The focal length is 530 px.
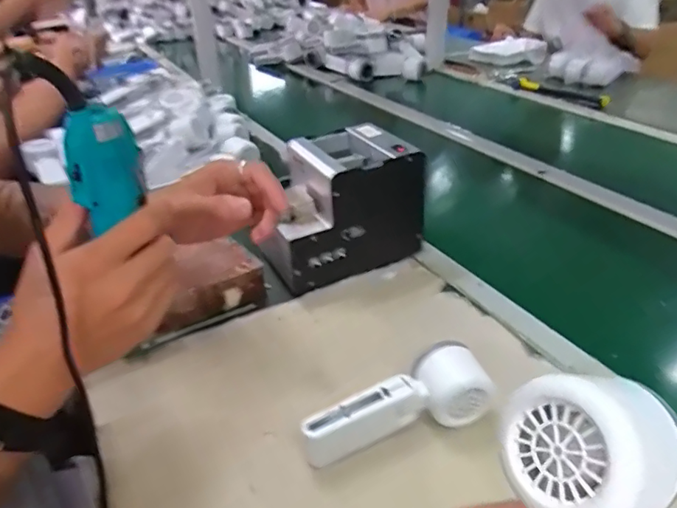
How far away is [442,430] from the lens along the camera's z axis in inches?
18.05

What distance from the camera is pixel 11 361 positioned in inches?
14.26

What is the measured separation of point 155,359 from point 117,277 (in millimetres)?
200

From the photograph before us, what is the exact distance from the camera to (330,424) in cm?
42.4

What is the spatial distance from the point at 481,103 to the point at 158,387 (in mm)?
1282

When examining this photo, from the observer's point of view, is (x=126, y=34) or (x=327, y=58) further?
(x=126, y=34)

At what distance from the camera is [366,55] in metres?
1.472

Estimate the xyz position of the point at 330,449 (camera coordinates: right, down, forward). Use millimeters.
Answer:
(-7, 164, 448)

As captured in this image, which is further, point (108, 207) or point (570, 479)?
point (108, 207)

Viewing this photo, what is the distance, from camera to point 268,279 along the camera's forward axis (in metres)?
0.659

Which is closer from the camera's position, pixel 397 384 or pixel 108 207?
pixel 108 207

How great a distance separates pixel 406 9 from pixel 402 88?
818mm

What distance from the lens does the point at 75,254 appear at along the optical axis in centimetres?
36.5

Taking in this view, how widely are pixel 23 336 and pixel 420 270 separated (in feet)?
1.430

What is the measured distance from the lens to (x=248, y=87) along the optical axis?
202.0 centimetres

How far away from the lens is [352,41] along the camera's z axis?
152.1 centimetres

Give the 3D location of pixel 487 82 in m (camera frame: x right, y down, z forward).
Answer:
(0.376, -0.434, 1.348)

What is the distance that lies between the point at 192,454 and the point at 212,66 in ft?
5.756

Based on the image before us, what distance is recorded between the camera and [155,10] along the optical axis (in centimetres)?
197.1

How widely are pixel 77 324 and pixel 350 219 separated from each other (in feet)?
1.064

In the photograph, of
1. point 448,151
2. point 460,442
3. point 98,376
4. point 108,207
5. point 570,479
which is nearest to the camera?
point 570,479

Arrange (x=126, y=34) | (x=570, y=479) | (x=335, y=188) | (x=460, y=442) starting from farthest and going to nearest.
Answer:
(x=126, y=34), (x=335, y=188), (x=460, y=442), (x=570, y=479)

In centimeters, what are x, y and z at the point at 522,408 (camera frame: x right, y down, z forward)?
(7.7, 6.5, 22.4)
